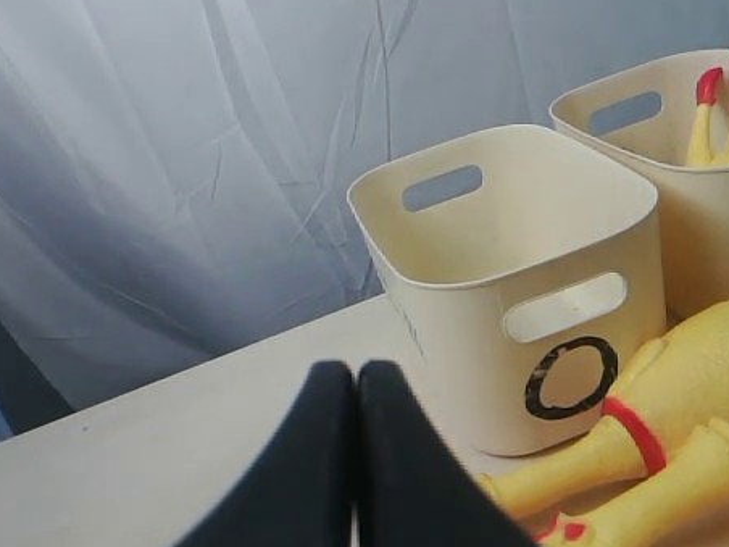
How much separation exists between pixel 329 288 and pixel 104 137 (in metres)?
0.32

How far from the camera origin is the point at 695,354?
0.47 m

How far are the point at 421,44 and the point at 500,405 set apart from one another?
17.90 inches

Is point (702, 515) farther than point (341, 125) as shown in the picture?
No

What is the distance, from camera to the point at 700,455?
0.43 meters

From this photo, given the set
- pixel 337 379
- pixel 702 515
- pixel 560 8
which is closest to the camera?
pixel 337 379

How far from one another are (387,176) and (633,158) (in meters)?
0.21

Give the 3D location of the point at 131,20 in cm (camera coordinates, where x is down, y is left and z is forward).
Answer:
(-25.4, 23.4, 77.9)

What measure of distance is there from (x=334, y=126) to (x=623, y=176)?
39.1 cm

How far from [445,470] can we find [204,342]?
3.192 ft

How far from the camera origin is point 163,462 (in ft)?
2.16

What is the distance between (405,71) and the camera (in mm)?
842

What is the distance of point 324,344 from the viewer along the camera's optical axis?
747 mm

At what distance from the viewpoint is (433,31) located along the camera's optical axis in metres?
0.83

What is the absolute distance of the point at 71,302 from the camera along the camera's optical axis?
99.3 centimetres

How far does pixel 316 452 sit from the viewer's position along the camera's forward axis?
0.09 metres

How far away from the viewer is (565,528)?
44.7 centimetres

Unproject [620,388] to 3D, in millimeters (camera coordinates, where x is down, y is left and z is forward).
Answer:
(68, -153, 490)

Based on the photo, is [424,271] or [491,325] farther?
[424,271]

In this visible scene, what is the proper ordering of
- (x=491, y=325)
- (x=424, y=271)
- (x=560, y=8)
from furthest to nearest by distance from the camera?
(x=560, y=8), (x=424, y=271), (x=491, y=325)

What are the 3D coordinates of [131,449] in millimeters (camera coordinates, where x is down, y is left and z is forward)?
(148, 198, 688)

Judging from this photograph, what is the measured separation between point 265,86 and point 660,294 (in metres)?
0.48

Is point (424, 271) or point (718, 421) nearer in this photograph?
point (718, 421)
